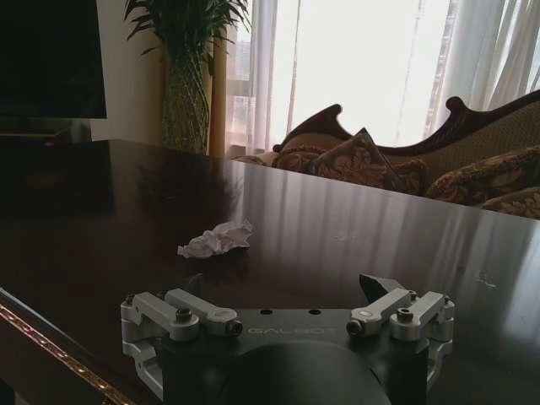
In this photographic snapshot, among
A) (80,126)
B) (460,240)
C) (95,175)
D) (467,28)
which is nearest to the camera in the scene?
(460,240)

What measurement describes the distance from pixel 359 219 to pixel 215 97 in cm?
246.6

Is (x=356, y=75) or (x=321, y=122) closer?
(x=321, y=122)

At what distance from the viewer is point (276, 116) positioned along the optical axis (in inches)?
99.98

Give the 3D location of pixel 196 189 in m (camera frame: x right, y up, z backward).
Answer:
(-0.098, 0.021, -0.455)

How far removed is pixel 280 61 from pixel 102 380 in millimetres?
2514

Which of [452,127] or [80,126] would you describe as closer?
[452,127]

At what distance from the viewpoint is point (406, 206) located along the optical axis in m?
0.45

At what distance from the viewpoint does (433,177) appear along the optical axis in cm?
139.9

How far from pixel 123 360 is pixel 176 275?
82 mm

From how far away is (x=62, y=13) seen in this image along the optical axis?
1887 mm

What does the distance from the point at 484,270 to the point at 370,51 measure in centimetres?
214.1

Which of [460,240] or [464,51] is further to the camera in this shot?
[464,51]

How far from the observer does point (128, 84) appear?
8.375 feet

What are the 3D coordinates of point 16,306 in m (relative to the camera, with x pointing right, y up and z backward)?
(-0.166, -0.068, -0.216)

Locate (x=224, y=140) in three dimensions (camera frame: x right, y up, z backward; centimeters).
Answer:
(-35.6, 53.6, -274.4)

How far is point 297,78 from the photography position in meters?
2.38

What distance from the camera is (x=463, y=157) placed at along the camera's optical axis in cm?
142.4

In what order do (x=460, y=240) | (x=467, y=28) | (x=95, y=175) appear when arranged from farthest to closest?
1. (x=467, y=28)
2. (x=95, y=175)
3. (x=460, y=240)

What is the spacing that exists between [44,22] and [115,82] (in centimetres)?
62.0

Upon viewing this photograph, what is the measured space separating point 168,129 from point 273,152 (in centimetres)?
72.2

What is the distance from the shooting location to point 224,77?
259.8 cm

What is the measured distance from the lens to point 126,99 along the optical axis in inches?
101.33
